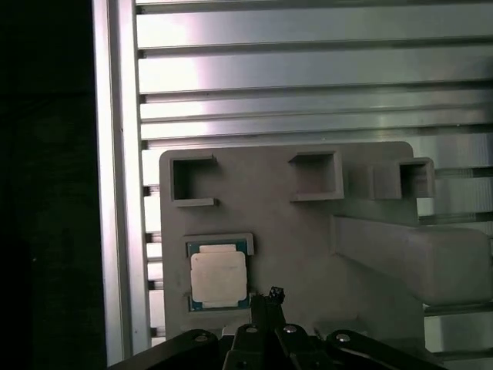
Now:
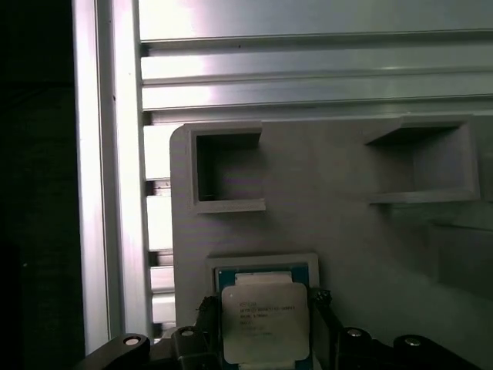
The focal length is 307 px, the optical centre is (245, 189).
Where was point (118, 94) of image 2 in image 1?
[124, 128]
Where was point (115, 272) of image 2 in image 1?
[123, 247]
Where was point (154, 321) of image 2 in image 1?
[148, 279]
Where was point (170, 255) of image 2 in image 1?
[159, 236]
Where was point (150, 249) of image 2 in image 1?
[146, 231]
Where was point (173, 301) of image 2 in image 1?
[161, 266]
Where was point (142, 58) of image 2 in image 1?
[141, 105]
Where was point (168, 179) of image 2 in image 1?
[158, 185]
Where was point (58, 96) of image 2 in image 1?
[63, 104]
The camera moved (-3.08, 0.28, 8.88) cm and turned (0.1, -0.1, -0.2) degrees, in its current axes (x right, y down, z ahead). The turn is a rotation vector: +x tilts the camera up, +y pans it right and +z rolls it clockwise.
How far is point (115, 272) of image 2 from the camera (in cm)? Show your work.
Match in image 1: (123, 247)
Lens distortion: small
Corrected for the turn = (123, 247) rotated by (-0.1, 0.1, 0.2) degrees = (123, 247)
Shift in y = 247 - 272 = -25 px
Pixels from centre = 247 - 189 = 58 px
Depth = (focal length × move down - pixels from centre × move ahead) / shift = (307 × 0.28 - 58 × 8.88) / (-25) = (85.96 - 515.04) / (-25) = -429.08 / (-25) = 17.2 cm
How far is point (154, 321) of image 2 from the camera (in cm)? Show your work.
Match in image 1: (148, 279)
Lens distortion: small
Corrected for the turn = (148, 279) rotated by (-0.1, 0.1, 0.2) degrees = (148, 279)
Shift in y = 279 - 321 = -42 px
Pixels from centre = 279 - 189 = 90 px
Depth = (focal length × move down - pixels from centre × move ahead) / shift = (307 × 0.28 - 90 × 8.88) / (-42) = (85.96 - 799.2) / (-42) = -713.24 / (-42) = 17.0 cm
